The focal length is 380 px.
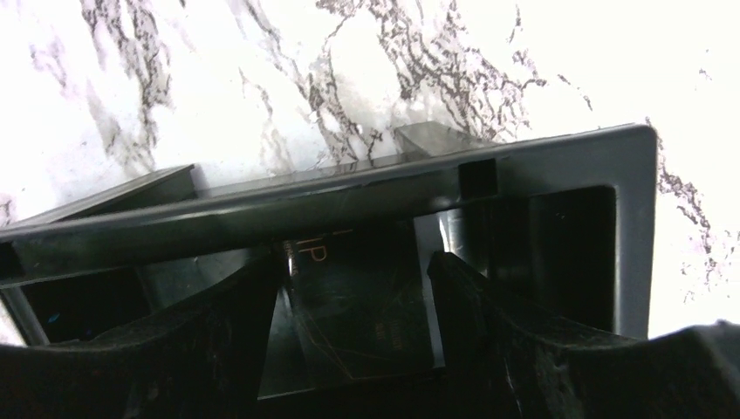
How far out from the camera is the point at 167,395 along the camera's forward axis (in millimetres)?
65

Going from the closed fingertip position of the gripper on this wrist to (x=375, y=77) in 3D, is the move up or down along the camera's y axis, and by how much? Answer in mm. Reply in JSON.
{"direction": "up", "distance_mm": 67}

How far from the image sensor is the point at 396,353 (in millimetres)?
162

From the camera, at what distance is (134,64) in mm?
132

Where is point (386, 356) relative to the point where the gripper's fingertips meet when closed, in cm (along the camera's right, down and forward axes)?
(1.2, 4.4, 1.3)

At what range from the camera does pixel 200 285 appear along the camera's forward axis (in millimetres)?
154

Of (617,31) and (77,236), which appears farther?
(617,31)

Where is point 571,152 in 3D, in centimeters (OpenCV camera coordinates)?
(3.7, -1.1, 6.9)

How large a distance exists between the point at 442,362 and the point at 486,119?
0.343 ft

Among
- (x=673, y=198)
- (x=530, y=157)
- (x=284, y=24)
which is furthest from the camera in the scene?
(x=673, y=198)

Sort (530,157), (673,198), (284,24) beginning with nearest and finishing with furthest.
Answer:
(530,157) → (284,24) → (673,198)

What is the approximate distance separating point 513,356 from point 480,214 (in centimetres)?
8.3

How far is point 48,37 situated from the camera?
129mm

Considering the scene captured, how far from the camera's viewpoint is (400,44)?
0.441 ft

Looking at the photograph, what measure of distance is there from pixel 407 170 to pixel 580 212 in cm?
4.5

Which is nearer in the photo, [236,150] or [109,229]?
[109,229]

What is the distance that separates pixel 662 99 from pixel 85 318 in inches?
8.25

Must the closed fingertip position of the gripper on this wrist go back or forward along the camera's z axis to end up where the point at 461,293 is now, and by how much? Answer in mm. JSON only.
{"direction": "back", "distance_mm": 47}

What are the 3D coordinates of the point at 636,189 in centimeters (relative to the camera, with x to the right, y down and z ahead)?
(5.2, -0.4, 7.3)

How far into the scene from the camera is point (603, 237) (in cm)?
8.1

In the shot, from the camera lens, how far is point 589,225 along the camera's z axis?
84 mm

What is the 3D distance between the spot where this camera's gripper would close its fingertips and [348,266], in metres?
0.004

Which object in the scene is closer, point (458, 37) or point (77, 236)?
point (77, 236)

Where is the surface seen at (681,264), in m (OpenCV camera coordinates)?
(0.136, 0.023, 0.165)

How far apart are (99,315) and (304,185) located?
0.089 m

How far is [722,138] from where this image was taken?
0.150 m

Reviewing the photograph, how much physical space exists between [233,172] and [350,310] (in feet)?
0.235
